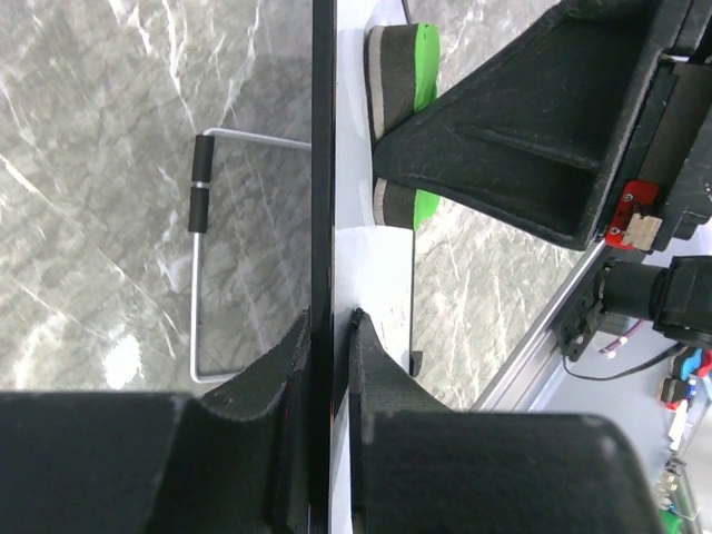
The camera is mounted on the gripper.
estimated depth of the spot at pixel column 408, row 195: 16 centimeters
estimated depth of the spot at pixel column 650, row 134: 11 centimeters
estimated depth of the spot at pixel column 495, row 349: 43 centimeters
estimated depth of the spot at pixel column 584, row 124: 12 centimeters
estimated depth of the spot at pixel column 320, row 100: 11 centimeters
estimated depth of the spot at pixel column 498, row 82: 13 centimeters
